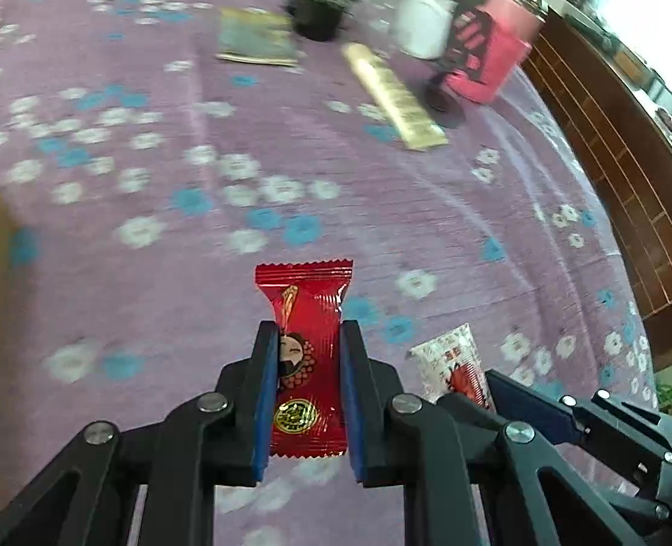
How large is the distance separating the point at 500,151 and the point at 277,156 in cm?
25.3

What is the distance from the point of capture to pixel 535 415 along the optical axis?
14.3 centimetres

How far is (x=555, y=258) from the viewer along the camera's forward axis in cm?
31.7

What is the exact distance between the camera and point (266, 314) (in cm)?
21.7

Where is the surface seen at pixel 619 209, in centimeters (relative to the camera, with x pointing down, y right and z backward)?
(-14.2, 74.1, -75.2)

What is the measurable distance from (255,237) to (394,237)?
10.2cm

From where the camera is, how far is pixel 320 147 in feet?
0.947

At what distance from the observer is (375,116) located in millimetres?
332

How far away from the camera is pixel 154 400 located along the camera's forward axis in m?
0.175

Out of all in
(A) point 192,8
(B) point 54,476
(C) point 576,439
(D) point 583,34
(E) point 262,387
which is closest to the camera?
(B) point 54,476

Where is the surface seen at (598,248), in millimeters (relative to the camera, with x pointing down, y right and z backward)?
(-20, 298, -346)

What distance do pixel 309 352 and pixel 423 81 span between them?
390 mm

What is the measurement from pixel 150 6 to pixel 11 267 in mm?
352

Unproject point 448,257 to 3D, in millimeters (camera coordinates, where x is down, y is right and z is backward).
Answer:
(-11, 87, -282)

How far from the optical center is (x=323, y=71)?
1.125 ft

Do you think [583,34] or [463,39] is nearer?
[463,39]

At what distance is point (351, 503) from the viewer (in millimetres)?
184

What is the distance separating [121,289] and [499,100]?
0.484 m

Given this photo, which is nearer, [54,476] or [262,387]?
[54,476]

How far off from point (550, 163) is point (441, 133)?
17.0 centimetres

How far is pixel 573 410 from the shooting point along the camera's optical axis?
0.442ft

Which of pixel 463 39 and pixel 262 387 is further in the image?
pixel 463 39

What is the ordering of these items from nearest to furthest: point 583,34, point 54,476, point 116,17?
point 54,476
point 116,17
point 583,34
